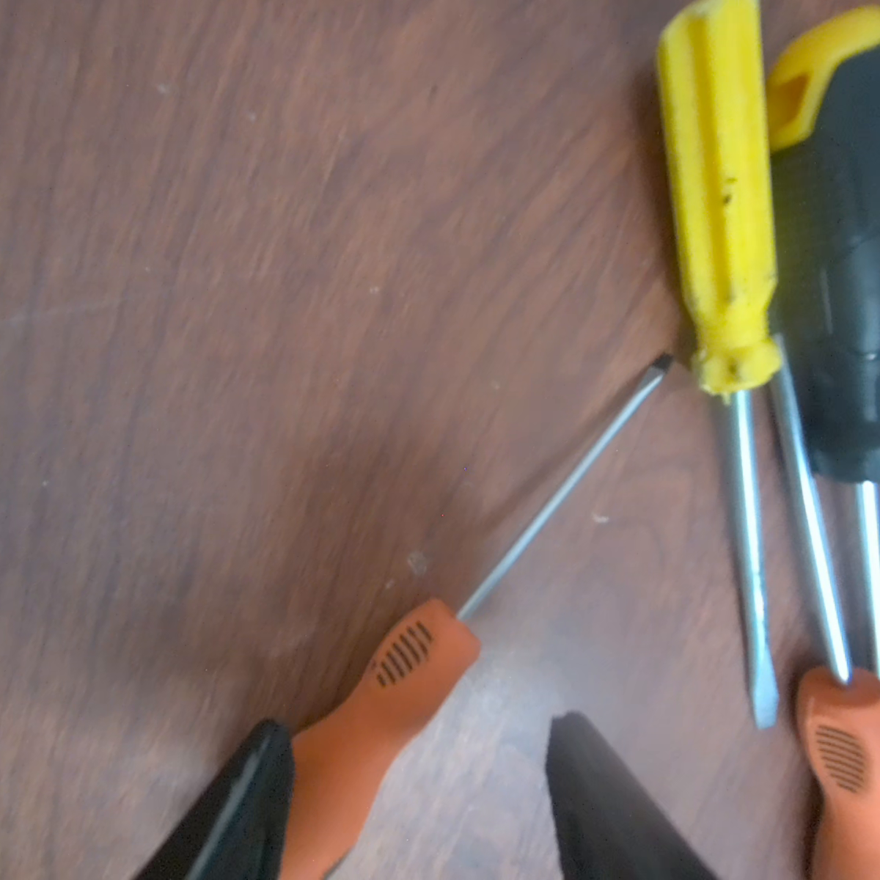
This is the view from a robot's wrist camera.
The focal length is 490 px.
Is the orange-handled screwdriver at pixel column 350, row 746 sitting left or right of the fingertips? left
